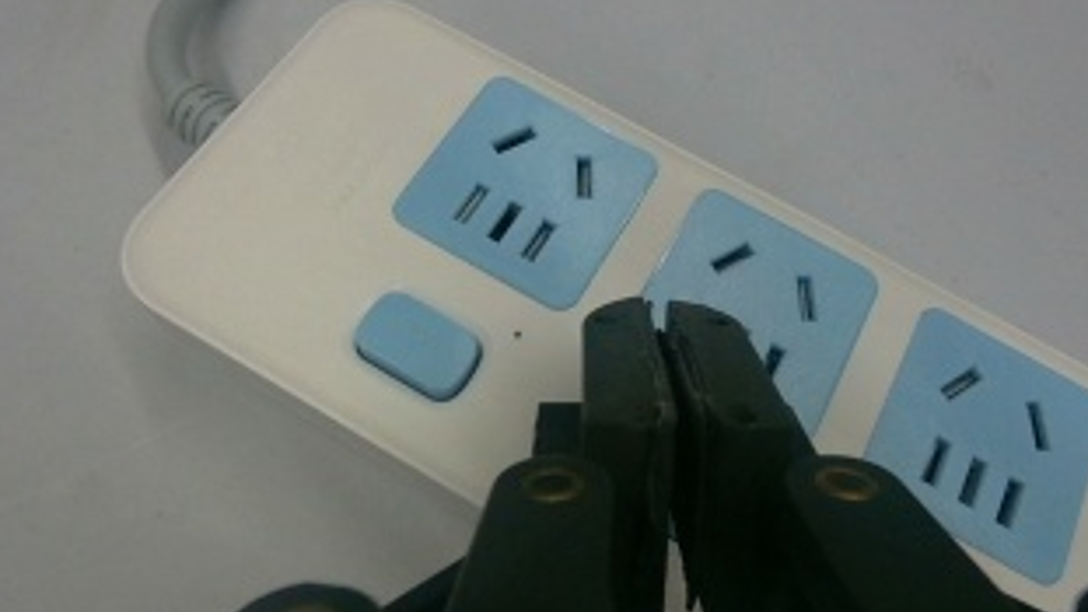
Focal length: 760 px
Query: Whats the length of the blank blue switch
Use a full sentence.
Result: Tip to tip, the blank blue switch measures about 1.8 cm.
Query: The blank blue switch @ column 418, row 344 to the white power strip @ column 550, row 365, how far? Use a full sentence.
Result: The distance from the blank blue switch to the white power strip is 2.0 cm.
Query: Please work out how wide the blank blue switch is. Tell me briefly.
Result: In reality, the blank blue switch is 1.2 cm wide.
